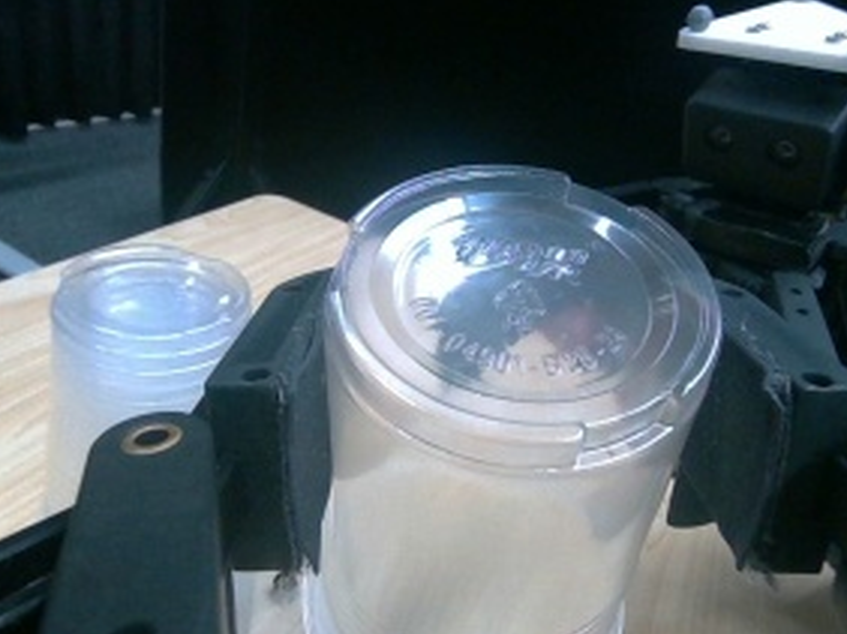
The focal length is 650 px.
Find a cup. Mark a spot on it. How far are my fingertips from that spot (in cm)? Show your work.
Where the fingertips would meet: pixel (500, 344), depth ≈ 11.4 cm
Cup: pixel (521, 301), depth ≈ 8.7 cm
Forward = object depth - fingertip depth = 8.7 - 11.4 = -2.7 cm
Right of the fingertips ≈ 0.1 cm
Down from the fingertips ≈ -0.7 cm
Distance = √(forward² + right² + down²) = √((-2.7)² + 0.1² + (-0.7)²) = 2.8 cm
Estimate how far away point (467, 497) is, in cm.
8.0
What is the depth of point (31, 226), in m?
1.67
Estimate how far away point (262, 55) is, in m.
1.36
